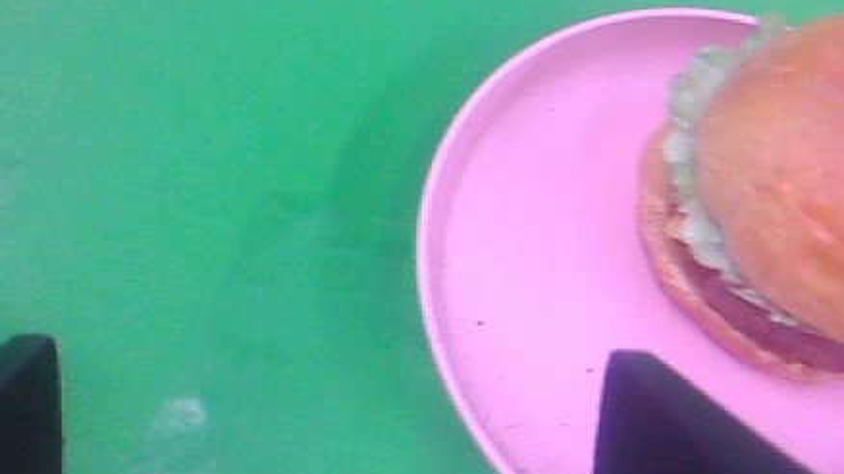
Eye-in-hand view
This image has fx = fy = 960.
(1) The burger at (821, 185) — left of the gripper or not?
Solution: no
(2) Along the approach axis only, how far from the fingertips to the burger at (821, 185) in inches? No need to be exact. Answer in a sentence.
Solution: The axial distance from the jaws to the burger at (821, 185) is 5 in.
